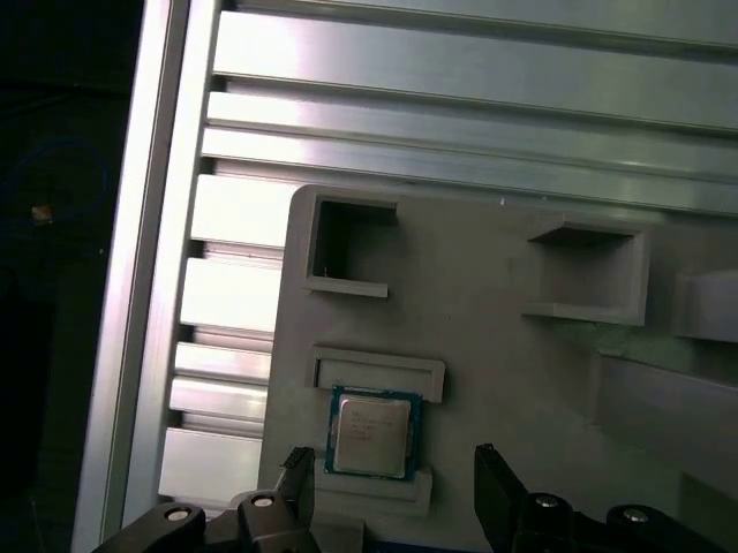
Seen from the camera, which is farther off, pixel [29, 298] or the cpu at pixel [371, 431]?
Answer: pixel [29, 298]
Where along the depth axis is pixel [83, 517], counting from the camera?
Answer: 20.9 cm
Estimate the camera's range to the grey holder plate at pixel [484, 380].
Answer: 20.2 cm
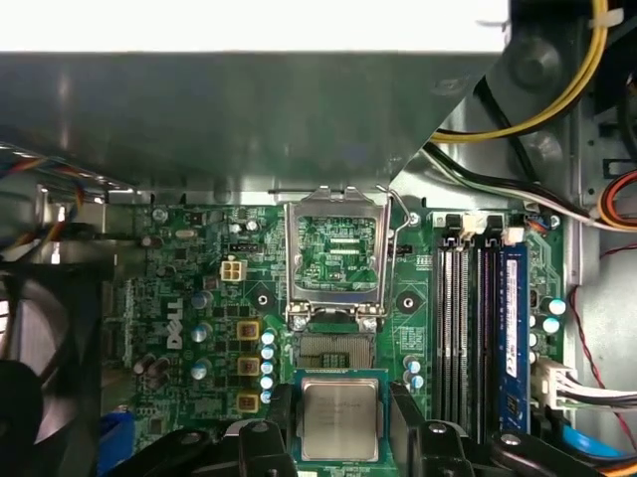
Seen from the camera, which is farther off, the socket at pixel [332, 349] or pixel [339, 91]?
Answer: the socket at pixel [332, 349]
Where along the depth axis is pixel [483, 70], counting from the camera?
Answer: 7.0 cm
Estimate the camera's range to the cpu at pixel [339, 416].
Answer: 15.1 cm
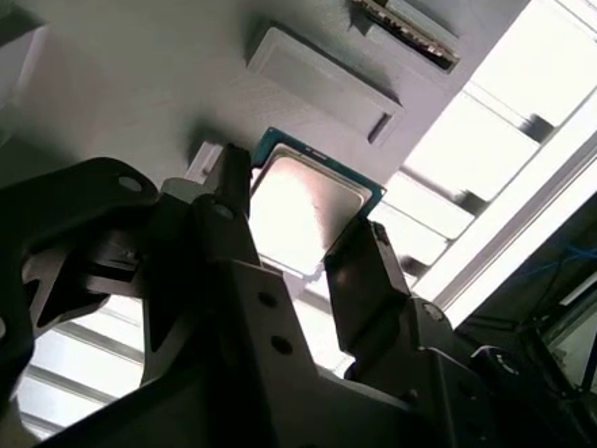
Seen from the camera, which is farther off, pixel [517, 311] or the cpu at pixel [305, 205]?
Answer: pixel [517, 311]
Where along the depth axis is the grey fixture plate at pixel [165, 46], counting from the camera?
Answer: 19.3 cm
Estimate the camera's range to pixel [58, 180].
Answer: 10.0 cm
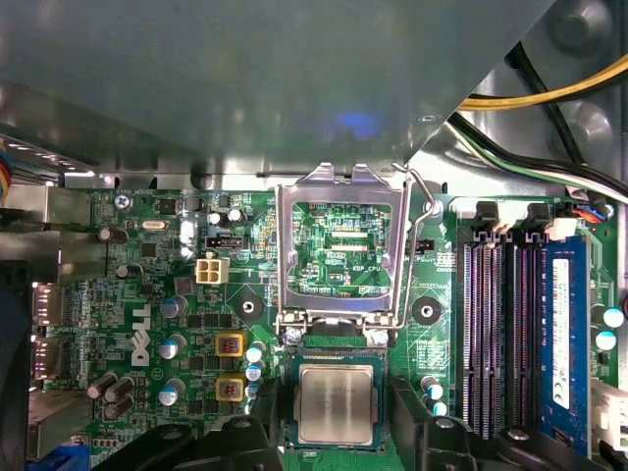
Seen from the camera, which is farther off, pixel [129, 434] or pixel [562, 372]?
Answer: pixel [129, 434]
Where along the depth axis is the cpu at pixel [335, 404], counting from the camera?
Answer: 15.7 cm
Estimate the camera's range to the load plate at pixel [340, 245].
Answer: 16.5 cm
